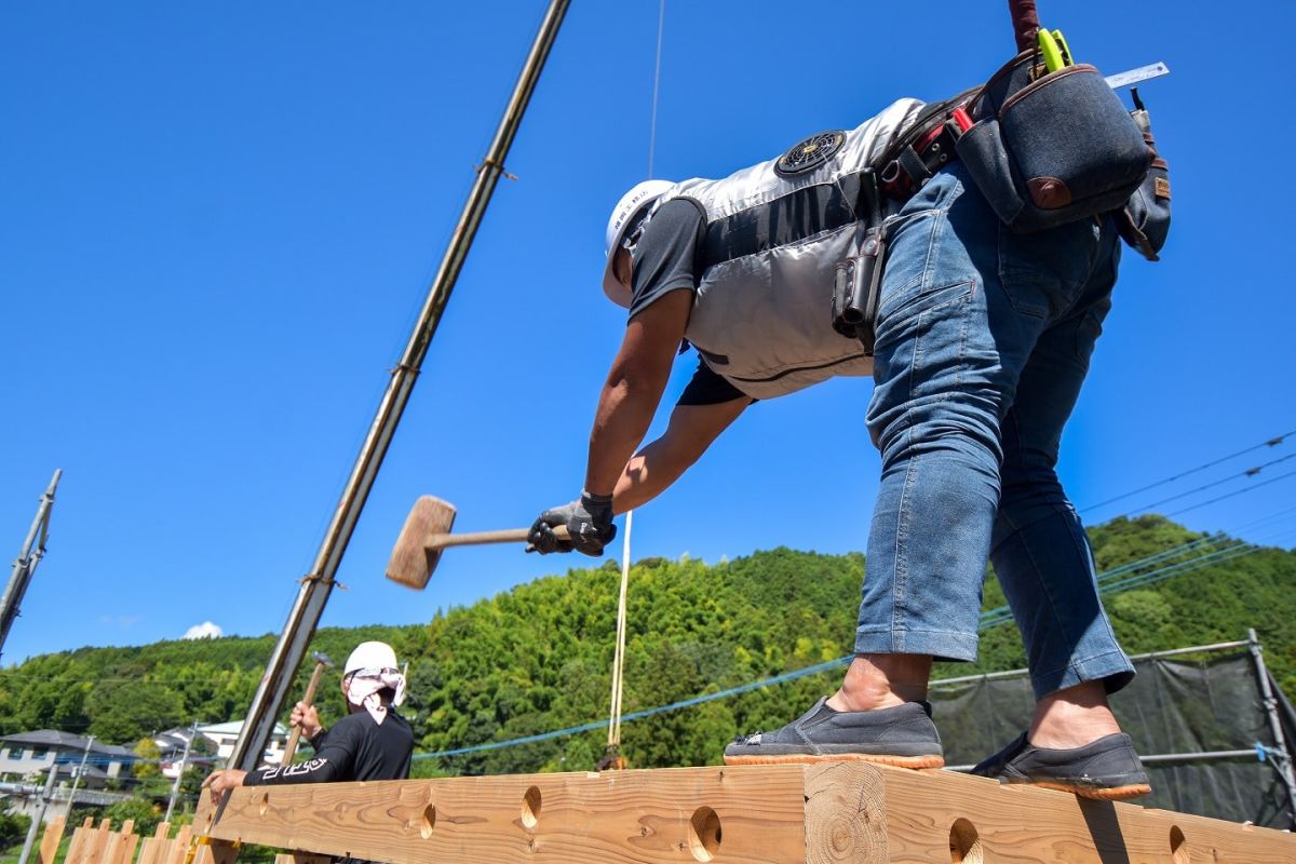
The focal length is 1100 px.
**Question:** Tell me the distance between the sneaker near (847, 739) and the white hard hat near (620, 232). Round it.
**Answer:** 101 centimeters

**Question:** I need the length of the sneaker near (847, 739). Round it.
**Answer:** 27 centimeters

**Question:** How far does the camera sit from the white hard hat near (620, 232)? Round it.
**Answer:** 199 centimeters

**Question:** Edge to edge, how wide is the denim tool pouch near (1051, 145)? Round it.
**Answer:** 24 centimeters

